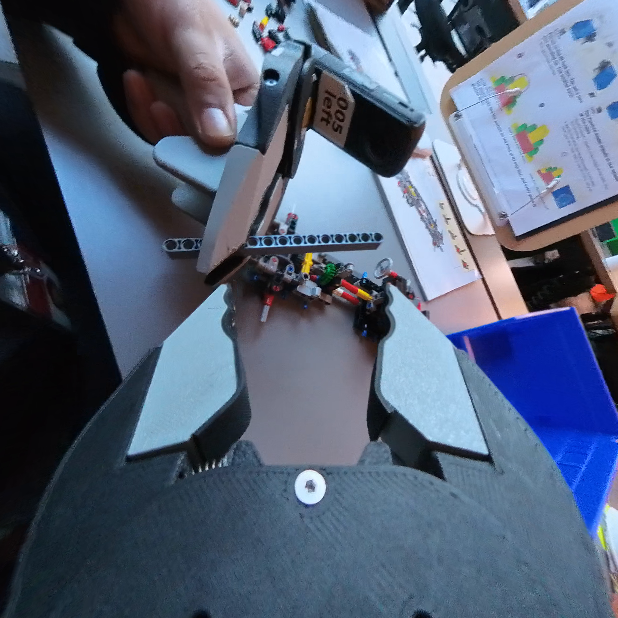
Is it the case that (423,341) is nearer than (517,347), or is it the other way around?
(423,341)

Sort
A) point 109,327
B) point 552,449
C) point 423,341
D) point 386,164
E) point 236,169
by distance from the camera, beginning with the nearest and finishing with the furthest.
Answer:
point 423,341 → point 236,169 → point 109,327 → point 386,164 → point 552,449

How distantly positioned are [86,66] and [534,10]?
114.53 inches

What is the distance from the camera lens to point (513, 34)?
417 millimetres

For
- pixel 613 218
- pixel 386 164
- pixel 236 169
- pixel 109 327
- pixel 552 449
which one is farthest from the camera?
pixel 613 218

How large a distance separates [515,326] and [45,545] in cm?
62.9

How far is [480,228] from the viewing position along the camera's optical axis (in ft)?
1.864

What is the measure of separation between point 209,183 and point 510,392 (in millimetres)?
553

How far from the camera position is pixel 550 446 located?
1.292 feet

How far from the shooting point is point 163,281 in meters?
0.194

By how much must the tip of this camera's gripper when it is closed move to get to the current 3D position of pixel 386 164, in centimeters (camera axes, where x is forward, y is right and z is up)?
(4.4, 5.9, 9.5)

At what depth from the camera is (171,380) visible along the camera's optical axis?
0.076 meters

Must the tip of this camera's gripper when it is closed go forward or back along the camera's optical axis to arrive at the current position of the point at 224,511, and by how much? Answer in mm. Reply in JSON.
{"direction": "back", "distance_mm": 106}

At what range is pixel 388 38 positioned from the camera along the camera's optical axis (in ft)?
1.865

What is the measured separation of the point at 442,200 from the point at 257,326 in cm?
45.5

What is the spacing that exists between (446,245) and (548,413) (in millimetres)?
351

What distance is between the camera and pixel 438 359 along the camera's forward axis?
0.279 feet

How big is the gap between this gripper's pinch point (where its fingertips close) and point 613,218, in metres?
0.562

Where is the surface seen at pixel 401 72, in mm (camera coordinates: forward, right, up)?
(564, 202, 515)

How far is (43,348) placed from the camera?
6.54 inches

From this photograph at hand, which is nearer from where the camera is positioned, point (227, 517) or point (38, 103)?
point (227, 517)

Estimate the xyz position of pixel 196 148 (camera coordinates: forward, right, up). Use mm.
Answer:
(137, -59, 85)

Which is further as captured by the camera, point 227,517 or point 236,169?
point 236,169

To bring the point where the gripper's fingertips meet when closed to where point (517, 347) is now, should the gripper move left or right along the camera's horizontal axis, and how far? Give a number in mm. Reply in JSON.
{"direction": "right", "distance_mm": 398}

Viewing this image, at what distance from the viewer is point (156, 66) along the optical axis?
0.153m

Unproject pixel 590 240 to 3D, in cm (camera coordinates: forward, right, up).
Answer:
(120.4, 130.6, 31.9)

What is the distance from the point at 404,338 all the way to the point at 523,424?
0.039 m
